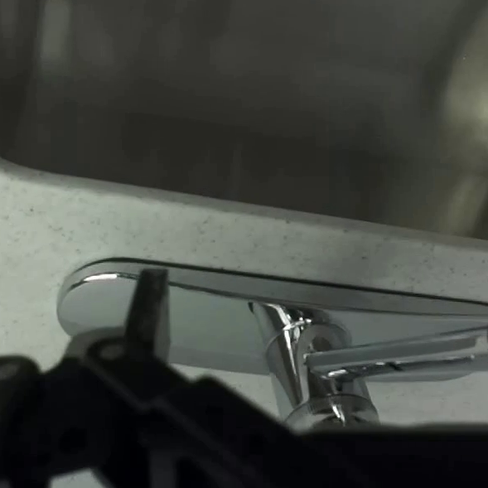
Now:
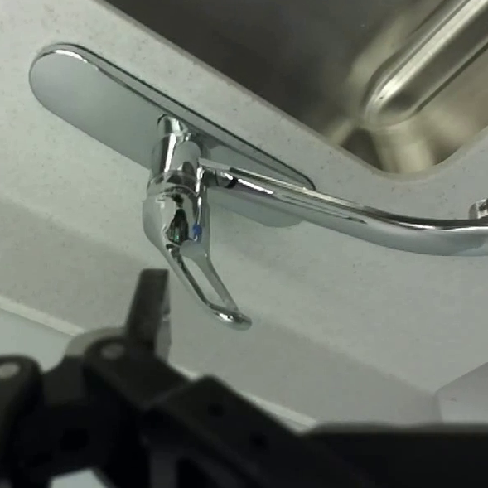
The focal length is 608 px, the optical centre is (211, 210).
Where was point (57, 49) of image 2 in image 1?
[87, 275]
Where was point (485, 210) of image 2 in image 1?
out of view
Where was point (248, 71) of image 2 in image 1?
[339, 173]
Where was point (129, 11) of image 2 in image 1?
[168, 178]
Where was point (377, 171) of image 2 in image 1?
out of view
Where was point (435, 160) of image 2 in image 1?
out of view
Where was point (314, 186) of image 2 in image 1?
out of view
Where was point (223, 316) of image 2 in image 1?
out of view
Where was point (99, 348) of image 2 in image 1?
on the gripper
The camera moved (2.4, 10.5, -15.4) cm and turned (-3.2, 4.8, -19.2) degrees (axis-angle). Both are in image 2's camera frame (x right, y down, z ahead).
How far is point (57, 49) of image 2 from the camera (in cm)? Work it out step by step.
Match in image 1: (87, 275)
Lens distortion: small
With the camera's turn undone = (87, 275) rotated by (3.2, -4.8, 19.2) degrees = (25, 189)
Shift in y = 189 − 49 = 140 px
Pixels from centre = 189 − 210 = -21 px
Depth = (focal length × move down − pixels from centre × move ahead) ÷ shift = (608 × 10.5 − (-21) × (-15.4)) ÷ 140 = (6384 − 323.4) ÷ 140 = 6060.6 ÷ 140 = 43.3 cm
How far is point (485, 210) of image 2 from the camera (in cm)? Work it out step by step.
Match in image 1: out of view, so can't triangulate
Depth ≈ 35.1 cm
